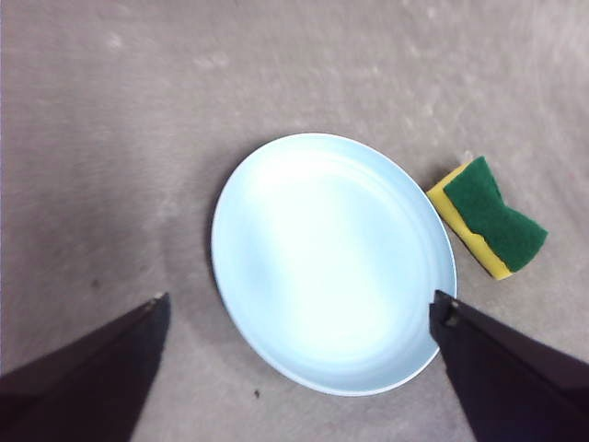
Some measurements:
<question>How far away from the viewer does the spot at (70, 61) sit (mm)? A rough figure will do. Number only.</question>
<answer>317</answer>
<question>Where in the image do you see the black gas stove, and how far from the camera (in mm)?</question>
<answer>not in view</answer>
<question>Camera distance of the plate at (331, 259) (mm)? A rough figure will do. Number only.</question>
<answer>327</answer>
